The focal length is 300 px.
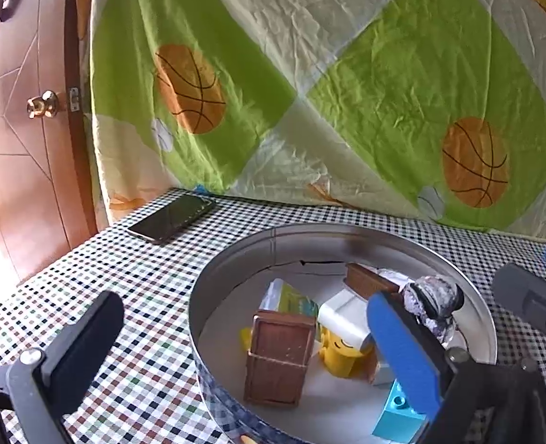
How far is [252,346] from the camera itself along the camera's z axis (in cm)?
18.9

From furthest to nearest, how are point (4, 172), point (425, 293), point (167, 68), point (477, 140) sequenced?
point (4, 172), point (167, 68), point (477, 140), point (425, 293)

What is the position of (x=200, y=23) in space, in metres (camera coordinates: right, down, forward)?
(-0.116, -0.339, 0.407)

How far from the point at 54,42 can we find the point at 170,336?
0.653 m

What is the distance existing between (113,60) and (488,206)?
0.771m

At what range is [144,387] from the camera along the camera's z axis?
202 mm

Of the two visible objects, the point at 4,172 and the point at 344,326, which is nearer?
the point at 344,326

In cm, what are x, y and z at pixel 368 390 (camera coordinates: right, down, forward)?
(8.3, 14.1, 21.0)

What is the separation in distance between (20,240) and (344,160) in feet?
3.547

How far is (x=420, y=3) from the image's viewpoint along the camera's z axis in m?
0.314

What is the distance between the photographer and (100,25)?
0.402 meters

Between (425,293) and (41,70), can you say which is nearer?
(425,293)

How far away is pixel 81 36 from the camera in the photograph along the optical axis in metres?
0.436

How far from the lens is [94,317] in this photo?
3.06 inches

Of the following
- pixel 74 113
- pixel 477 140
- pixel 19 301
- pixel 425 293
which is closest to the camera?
pixel 425 293

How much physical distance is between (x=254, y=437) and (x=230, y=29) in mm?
531

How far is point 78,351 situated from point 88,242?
39.6 centimetres

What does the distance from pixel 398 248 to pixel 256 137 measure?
0.302 metres

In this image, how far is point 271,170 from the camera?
20.38 inches

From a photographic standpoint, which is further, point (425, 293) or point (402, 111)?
point (402, 111)

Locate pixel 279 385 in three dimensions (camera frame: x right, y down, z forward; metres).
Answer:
(0.007, 0.120, 0.193)

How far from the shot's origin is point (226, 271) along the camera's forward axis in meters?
0.297

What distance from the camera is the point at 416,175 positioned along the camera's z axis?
46.1 cm
